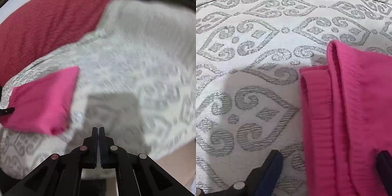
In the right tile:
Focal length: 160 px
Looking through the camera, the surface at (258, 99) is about 5.7 inches away.
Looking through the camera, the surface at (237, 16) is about 7.8 inches away.
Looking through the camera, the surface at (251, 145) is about 4.8 inches away.
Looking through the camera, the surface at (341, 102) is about 4.6 inches away.
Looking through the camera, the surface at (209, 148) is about 4.7 inches away.
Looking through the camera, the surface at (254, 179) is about 3.1 inches away.
